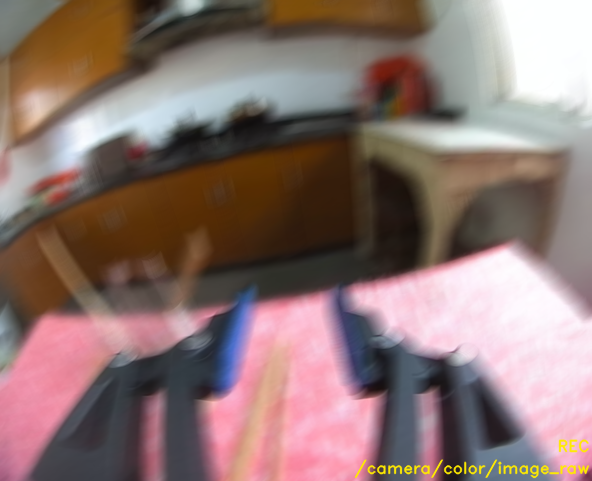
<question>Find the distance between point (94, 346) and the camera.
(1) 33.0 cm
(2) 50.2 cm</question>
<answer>(1)</answer>
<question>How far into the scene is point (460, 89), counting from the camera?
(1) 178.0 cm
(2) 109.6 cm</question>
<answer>(2)</answer>
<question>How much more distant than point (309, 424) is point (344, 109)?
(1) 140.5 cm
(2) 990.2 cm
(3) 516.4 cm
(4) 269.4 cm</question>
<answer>(1)</answer>
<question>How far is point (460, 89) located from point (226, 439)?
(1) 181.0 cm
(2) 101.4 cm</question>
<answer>(1)</answer>
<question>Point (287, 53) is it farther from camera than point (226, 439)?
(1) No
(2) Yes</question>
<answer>(2)</answer>
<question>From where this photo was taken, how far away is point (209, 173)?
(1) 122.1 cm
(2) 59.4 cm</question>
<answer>(1)</answer>
